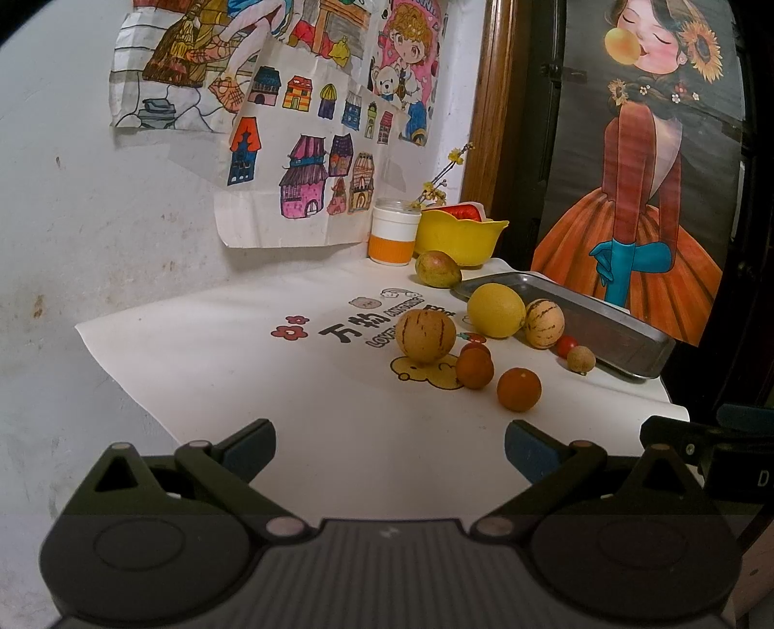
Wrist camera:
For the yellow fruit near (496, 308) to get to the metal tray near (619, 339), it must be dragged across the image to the right.
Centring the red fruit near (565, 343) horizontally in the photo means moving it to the left.
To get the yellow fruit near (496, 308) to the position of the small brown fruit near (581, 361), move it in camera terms 8 cm to the right, 5 cm down and 4 cm back.
